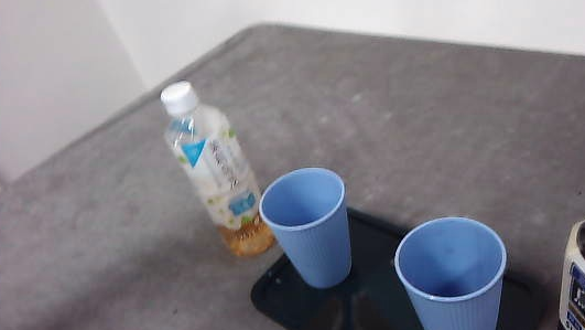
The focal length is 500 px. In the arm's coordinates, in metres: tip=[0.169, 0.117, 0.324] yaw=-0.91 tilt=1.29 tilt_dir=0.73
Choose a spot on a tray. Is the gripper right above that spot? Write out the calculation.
Tray: pixel (281, 294)
Spot straight below the gripper: below the picture
Error right in the picture ~ -0.138 m
Error up in the picture ~ 0.267 m
Picture right, in the arm's axes = (cos(yaw), sin(yaw)) = (cos(-0.91), sin(-0.91)) = (0.614, -0.790)
Picture up, in the arm's axes = (-sin(yaw), cos(yaw)) = (0.790, 0.614)
Move = error right * picture right + error up * picture up = -0.138 * (0.614, -0.790) + 0.267 * (0.790, 0.614) = (0.126, 0.273) m
New position = tip + move = (0.169, 0.117) + (0.126, 0.273) = (0.295, 0.390) m
Distance to move = sqrt(0.126**2 + 0.273**2) = 0.301 m
Lined up (within 0.02 m)? 0.301 >= 0.02, so no
